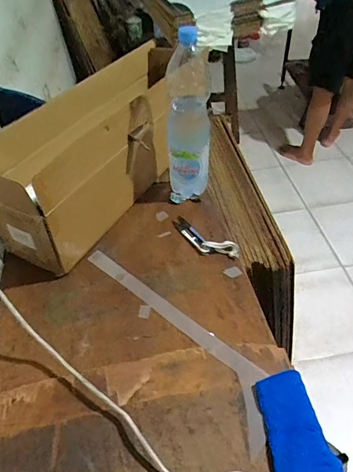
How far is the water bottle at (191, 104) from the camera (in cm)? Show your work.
Edges: (186, 26), (190, 200)
True size ≈ 35.5 cm
Size in the image = √((190 − 186)² + (200 − 26)²) = 174 px
Focal length ≈ 370 px
Distance = focal length × true size ÷ size in the image = 370 × 35.5 ÷ 174 = 75.5 cm
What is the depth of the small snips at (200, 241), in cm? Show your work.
Edges: (172, 223), (238, 255)
True size ≈ 14.7 cm
Size in the image = √((238 − 172)² + (255 − 223)²) = 73 px
Distance = focal length × true size ÷ size in the image = 370 × 14.7 ÷ 73 = 74.5 cm
